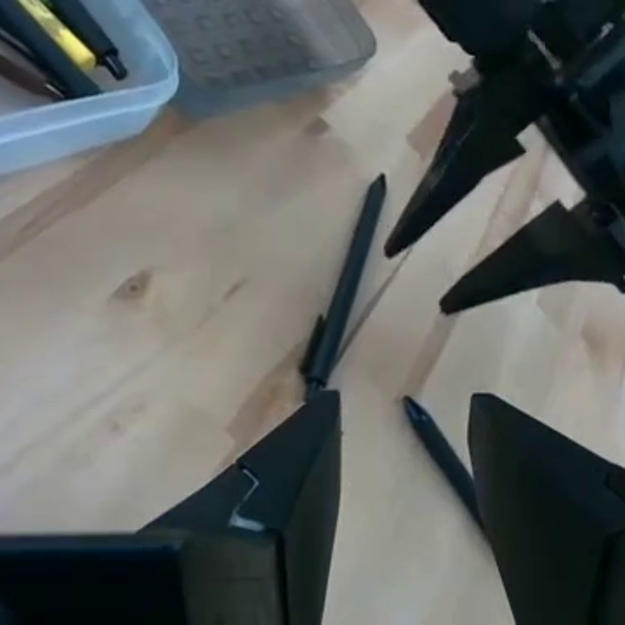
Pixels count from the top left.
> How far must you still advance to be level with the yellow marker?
13.8 cm
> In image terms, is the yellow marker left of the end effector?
Yes
